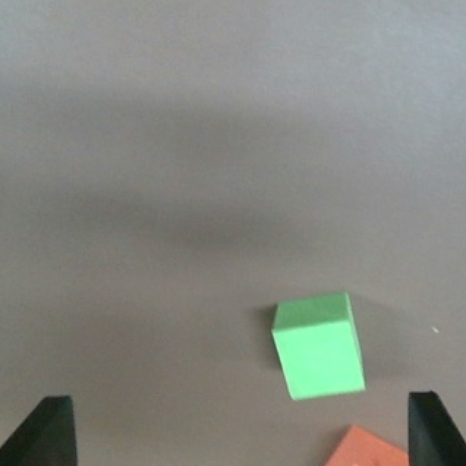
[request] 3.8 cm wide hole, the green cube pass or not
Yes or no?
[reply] no
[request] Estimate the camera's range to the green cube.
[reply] 43.4 cm from the camera.
